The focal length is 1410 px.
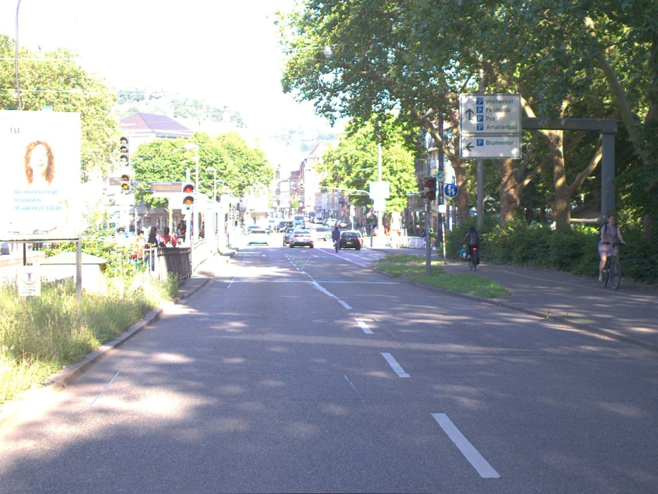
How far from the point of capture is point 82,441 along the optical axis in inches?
405

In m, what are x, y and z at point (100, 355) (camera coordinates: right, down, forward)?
(-2.61, 1.24, 16.11)

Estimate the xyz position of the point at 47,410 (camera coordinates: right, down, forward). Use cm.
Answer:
(-239, 137, 1192)

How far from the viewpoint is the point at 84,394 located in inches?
520

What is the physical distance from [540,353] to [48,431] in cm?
871

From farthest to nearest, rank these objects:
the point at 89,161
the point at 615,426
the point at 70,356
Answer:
the point at 89,161, the point at 70,356, the point at 615,426

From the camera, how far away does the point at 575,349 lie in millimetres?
18795

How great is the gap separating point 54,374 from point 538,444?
5.22 m

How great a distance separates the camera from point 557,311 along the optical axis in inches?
981

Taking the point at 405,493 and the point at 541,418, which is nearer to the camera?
the point at 405,493

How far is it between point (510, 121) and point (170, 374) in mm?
28683

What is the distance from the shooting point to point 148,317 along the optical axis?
71.1ft

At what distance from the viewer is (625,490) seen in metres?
8.43

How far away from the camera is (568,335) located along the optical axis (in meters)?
20.9

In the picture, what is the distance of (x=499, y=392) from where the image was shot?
43.9 ft

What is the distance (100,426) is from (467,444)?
2921 millimetres

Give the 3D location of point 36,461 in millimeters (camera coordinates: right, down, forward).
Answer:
(-1952, 1422, 9389)

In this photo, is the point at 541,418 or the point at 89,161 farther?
the point at 89,161

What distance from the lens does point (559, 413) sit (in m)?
11.9

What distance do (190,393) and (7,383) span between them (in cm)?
202

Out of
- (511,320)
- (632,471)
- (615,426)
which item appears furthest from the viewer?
(511,320)

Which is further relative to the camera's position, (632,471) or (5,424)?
(5,424)

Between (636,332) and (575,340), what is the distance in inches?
51.5
